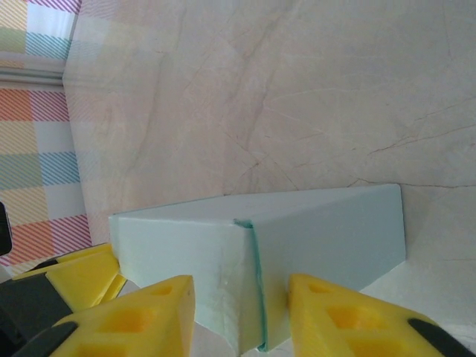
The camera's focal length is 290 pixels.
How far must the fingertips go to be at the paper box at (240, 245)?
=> Approximately 1.7 cm.
